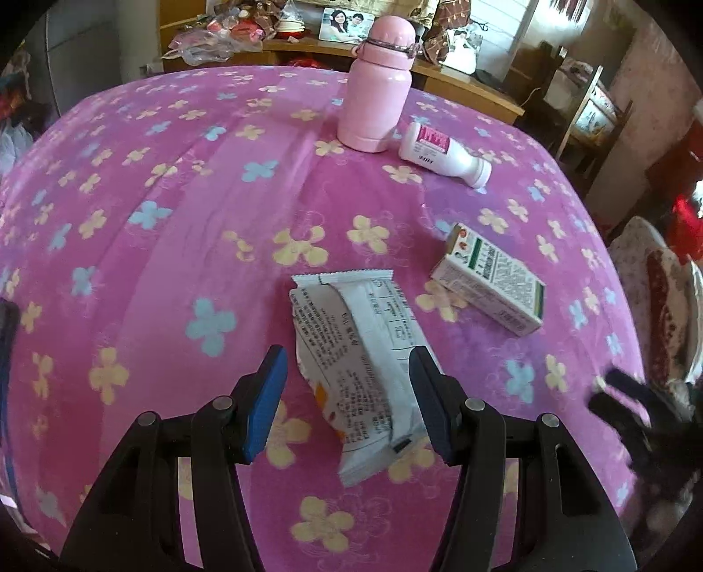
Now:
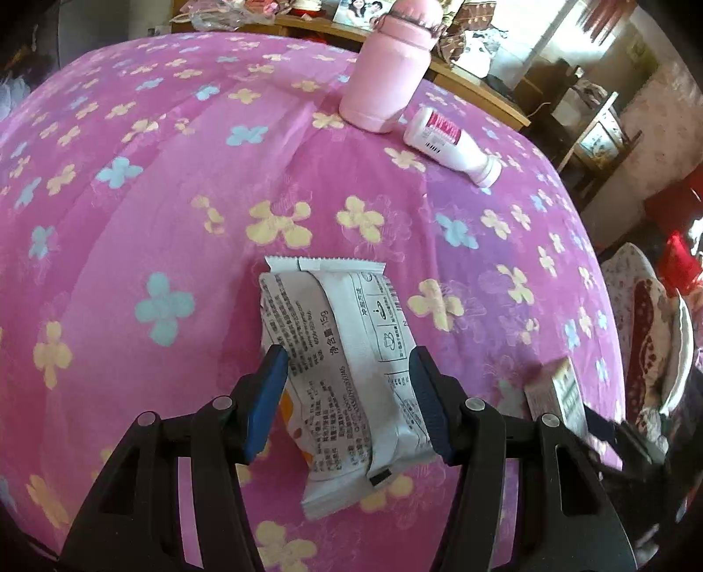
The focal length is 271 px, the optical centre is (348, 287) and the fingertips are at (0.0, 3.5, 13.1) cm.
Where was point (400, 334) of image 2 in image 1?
[409, 327]
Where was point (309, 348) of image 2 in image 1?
[335, 345]
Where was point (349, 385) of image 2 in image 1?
[369, 369]
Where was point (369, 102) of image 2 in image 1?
[363, 126]
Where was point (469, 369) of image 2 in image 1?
[476, 353]
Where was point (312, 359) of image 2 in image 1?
[338, 353]
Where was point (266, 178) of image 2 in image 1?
[283, 208]
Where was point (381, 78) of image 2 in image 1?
[370, 103]
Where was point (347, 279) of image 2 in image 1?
[361, 286]
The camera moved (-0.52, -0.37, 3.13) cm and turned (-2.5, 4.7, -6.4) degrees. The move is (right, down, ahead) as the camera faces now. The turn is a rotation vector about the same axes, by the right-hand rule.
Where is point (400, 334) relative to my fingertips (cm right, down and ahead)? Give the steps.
Same point in image 1: (409, 327)
Lens distortion: small
Corrected for the turn = (409, 327) rotated by (2.5, -4.7, 6.4) degrees = (382, 320)
Parallax in x = 382 - 400 = -18 px
Pixels from centre = 382 - 348 = 34 px
Depth = (focal length × move right - pixels from centre × move ahead) / parallax = (271 × (-0.52) - 34 × 3.13) / (-18) = (-140.92 - 106.42) / (-18) = -247.34 / (-18) = 13.7 cm
Right of the camera = (x - centre x) × depth / focal length = (400 - 348) × 13.7 / 271 = 2.6 cm
Down from the camera = (y - centre y) × depth / focal length = (334 - 287) × 13.7 / 271 = 2.4 cm
From the fingertips = (right, down, depth) - fingertips = (2.6, 2.4, 13.7) - (0.0, 3.5, 13.1) = (2.6, -1.1, 0.6) cm
Between the fingers? maybe
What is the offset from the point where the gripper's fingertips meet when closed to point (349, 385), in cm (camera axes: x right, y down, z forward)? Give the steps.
Same point in image 1: (369, 369)
Lens distortion: small
Corrected for the turn = (369, 369) rotated by (2.5, -4.7, 6.4) degrees = (338, 357)
Parallax in y = 357 - 385 = -28 px
Pixels from centre = 357 - 287 = 70 px
Depth = (focal length × move down - pixels from centre × move ahead) / parallax = (271 × (-0.37) - 70 × 3.13) / (-28) = (-100.27 - 219.1) / (-28) = -319.37 / (-28) = 11.4 cm
Right of the camera ≈ 0.0 cm
Down from the camera ≈ 4.3 cm
From the fingertips = (right, down, depth) - fingertips = (0.0, 4.3, 11.4) - (0.0, 3.5, 13.1) = (0.0, 0.8, -1.7) cm
Between the fingers? yes
